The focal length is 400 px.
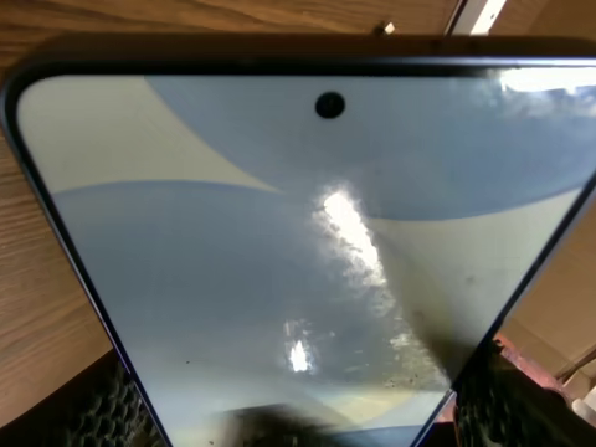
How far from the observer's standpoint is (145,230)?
6.1cm

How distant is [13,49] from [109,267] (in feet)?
0.334

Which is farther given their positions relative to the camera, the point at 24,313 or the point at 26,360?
the point at 26,360

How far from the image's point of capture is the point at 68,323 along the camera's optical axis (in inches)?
9.31

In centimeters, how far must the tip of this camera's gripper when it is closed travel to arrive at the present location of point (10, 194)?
13.2

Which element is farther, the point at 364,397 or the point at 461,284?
the point at 364,397

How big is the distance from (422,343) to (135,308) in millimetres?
55

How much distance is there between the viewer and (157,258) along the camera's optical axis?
6.5 cm

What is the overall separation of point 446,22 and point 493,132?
383 millimetres

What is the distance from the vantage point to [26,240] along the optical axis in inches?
6.84

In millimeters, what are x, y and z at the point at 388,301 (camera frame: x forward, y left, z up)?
(73, -16, -14)

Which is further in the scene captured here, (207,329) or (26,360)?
(26,360)

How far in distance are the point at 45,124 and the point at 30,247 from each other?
157 mm

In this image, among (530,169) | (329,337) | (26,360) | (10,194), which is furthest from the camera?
(26,360)

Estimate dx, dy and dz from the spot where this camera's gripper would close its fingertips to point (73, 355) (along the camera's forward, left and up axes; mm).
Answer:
(168, 146, -55)

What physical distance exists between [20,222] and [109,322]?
4.91 inches

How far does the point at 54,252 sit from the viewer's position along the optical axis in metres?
0.190

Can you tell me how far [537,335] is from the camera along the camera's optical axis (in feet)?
2.645

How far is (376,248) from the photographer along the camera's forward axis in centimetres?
6.6

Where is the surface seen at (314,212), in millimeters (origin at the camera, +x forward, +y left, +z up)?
(61, -2, 2)

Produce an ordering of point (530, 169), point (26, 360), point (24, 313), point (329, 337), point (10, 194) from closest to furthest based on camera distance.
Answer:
point (530, 169) → point (329, 337) → point (10, 194) → point (24, 313) → point (26, 360)

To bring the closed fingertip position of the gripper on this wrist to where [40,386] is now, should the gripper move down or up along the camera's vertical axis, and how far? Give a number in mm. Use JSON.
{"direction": "down", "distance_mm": 73}

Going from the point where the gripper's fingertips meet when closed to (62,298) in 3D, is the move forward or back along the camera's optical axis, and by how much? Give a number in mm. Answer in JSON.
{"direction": "forward", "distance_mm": 123}

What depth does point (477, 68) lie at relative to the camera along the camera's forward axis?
5.0cm

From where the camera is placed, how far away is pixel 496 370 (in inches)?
3.12

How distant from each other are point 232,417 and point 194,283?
4.5 cm

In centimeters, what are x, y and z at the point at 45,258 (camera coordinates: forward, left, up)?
(18.9, 12.2, -1.7)
